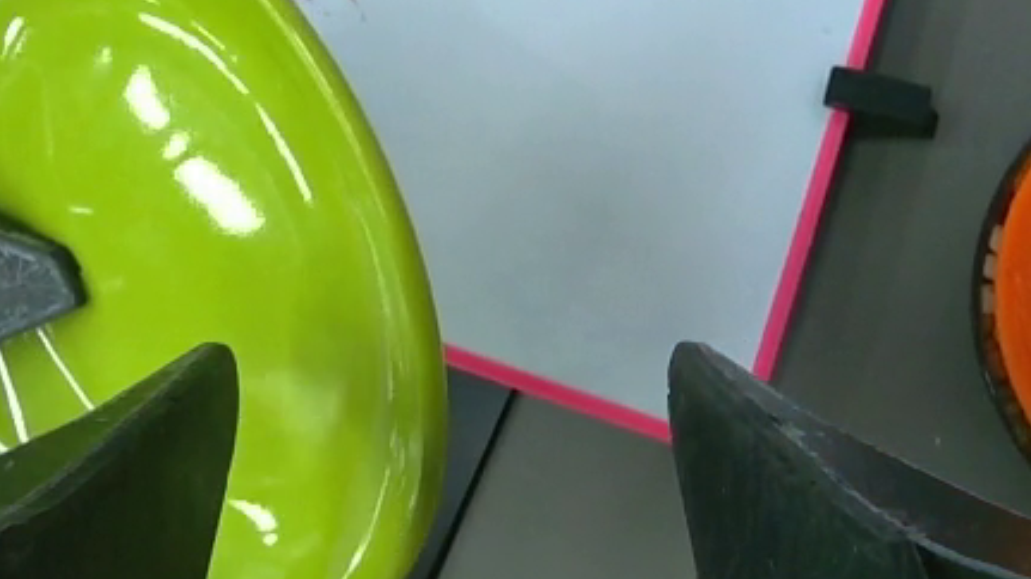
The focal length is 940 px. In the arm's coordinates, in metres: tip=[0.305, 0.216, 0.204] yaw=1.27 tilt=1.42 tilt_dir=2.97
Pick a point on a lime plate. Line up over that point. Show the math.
Lime plate: pixel (84, 65)
Spot straight below the gripper: (452, 362)
Gap right in the image ~ -0.054 m
Gap up in the image ~ 0.059 m
Image right, in the arm's axes = (cos(yaw), sin(yaw)) = (cos(1.27), sin(1.27)) = (0.296, 0.955)
Image up, in the arm's axes = (-sin(yaw), cos(yaw)) = (-0.955, 0.296)
Move = gap right * image right + gap up * image up = -0.054 * (0.296, 0.955) + 0.059 * (-0.955, 0.296) = (-0.072, -0.034) m
Target = tip + move = (0.305, 0.216) + (-0.072, -0.034) = (0.233, 0.182) m
Length of the move = sqrt((-0.072)**2 + (-0.034)**2) = 0.080 m
Lined up before the move (within 0.02 m)? 0.080 >= 0.02, so no
